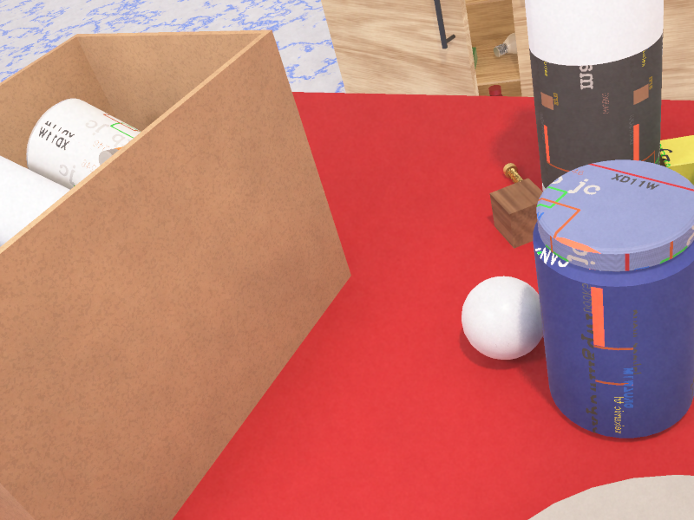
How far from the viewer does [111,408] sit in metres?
0.41

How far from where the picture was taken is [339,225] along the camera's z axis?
2.209ft

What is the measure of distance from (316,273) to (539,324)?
0.592 feet

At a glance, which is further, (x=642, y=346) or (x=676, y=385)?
(x=676, y=385)

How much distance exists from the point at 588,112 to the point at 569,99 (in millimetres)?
16

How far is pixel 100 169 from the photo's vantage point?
38.2 centimetres

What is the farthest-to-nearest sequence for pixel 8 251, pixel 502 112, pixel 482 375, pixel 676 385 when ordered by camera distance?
pixel 502 112, pixel 482 375, pixel 676 385, pixel 8 251

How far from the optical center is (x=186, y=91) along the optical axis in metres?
0.55

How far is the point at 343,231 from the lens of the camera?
2.181ft

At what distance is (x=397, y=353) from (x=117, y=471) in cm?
21.1

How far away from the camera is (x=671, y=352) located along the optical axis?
0.38 meters

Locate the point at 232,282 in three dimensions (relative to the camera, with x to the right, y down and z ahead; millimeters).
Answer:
(-77, 15, 483)

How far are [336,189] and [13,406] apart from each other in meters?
0.42

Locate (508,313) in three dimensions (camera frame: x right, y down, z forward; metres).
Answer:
(0.104, 0.034, 0.465)

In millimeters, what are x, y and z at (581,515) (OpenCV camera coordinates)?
(124, 135, 381)

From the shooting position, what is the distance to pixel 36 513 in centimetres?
37.8

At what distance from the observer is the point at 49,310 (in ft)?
1.20

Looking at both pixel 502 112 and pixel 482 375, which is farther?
pixel 502 112

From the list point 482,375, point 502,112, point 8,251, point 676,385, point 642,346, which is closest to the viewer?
point 8,251

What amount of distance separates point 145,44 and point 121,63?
0.132ft

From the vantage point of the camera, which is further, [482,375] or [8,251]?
[482,375]

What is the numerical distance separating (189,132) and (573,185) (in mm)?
223

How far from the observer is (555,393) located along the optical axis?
0.45m
